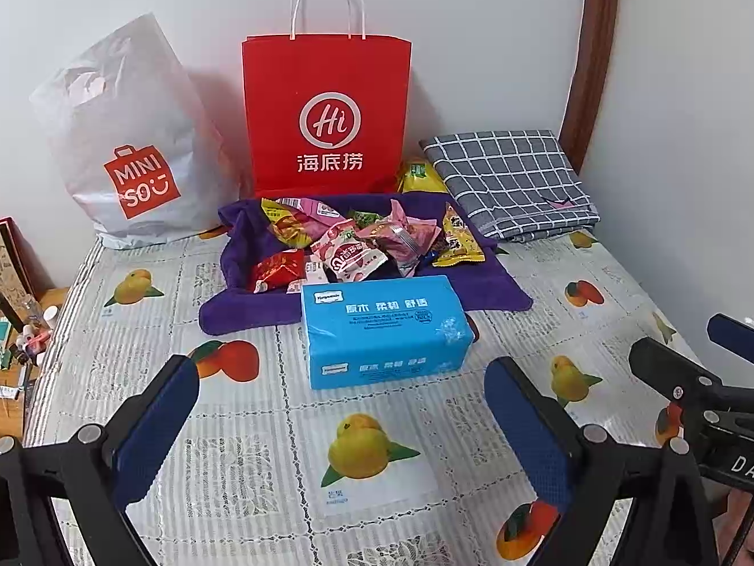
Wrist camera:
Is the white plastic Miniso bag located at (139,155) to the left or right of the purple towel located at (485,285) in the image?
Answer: left
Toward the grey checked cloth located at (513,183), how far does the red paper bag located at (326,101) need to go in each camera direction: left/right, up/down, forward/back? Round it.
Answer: 33 centimeters right, 7 centimeters down, 14 centimeters forward
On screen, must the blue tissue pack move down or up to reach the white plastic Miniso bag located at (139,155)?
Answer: up
